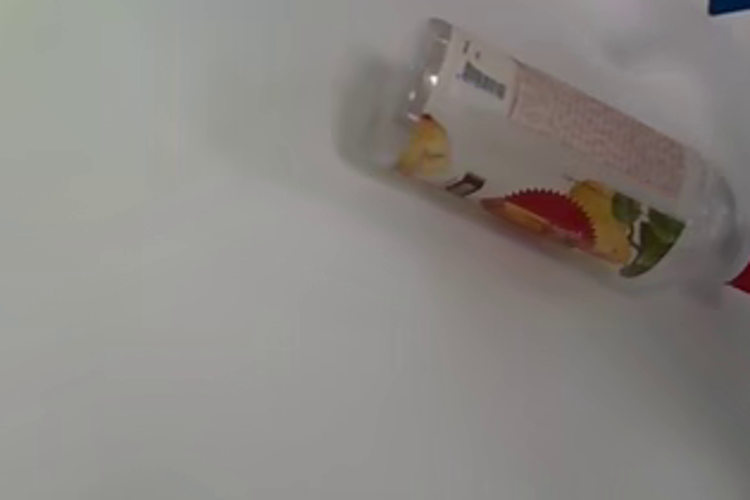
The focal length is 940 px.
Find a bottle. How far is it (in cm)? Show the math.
Location: (508, 139)
Edge pixels: (553, 245), (619, 113)
Span in the image = √((619 - 553)² + (245 - 113)²) = 148 px
True span ≈ 6.6 cm
Depth = focal length × true span / span in the image = 940 × 6.6 / 148 = 41.9 cm
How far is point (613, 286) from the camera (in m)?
0.46
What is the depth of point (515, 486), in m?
0.40
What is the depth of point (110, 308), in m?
0.36
